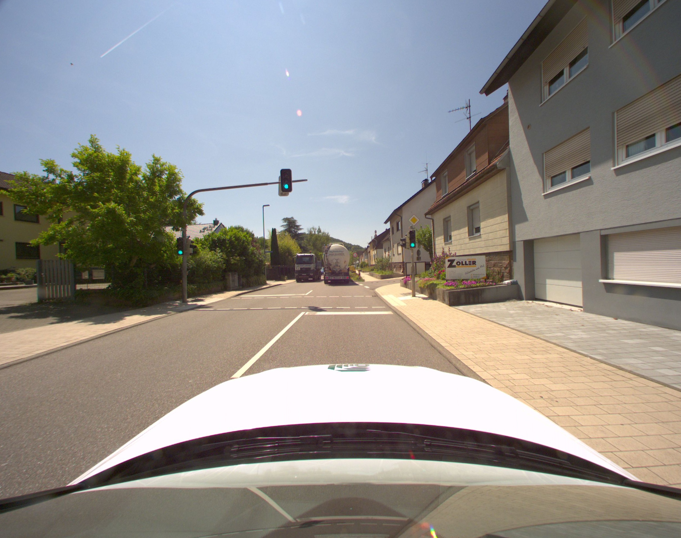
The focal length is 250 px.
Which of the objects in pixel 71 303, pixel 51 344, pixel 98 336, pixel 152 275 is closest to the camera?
pixel 51 344

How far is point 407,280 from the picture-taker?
1577cm

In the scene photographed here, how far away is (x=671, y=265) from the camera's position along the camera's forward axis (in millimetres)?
5007

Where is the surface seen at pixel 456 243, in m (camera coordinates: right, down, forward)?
(6.26, -1.32, 14.33)

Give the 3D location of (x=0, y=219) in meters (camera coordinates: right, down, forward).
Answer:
(-24.42, -3.34, 18.03)

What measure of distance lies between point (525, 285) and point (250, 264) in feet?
61.4

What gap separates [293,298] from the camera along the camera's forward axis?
13.5 m

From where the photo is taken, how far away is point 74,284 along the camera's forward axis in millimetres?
10302

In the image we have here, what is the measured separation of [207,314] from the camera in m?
9.09

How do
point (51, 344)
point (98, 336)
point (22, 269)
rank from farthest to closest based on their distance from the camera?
1. point (22, 269)
2. point (98, 336)
3. point (51, 344)

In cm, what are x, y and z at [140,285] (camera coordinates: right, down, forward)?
(-894, 78, 1115)

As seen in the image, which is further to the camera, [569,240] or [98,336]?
[569,240]

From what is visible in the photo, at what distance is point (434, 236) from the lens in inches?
699

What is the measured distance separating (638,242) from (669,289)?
1170 mm

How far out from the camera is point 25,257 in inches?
855

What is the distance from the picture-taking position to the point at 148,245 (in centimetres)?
1180

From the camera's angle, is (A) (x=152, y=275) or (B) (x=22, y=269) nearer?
(A) (x=152, y=275)

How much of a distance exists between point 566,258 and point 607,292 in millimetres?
1776

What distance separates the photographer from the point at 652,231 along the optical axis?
17.3 ft

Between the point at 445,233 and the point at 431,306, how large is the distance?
840 cm

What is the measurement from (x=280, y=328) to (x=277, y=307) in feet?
12.6

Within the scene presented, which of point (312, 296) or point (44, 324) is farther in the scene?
point (312, 296)

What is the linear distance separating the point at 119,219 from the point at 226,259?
9.00 metres
